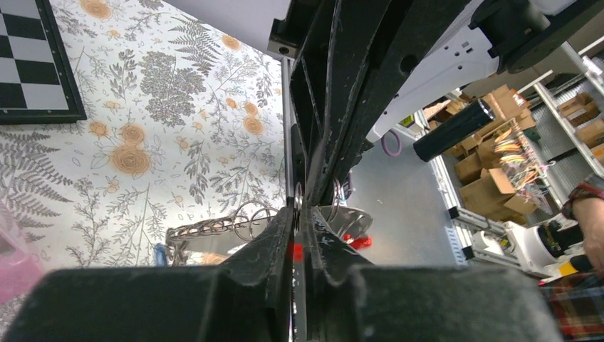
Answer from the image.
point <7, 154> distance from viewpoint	32 cm
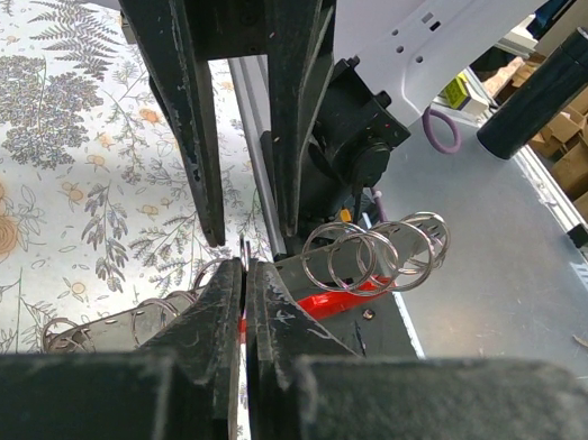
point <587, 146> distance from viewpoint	298 cm
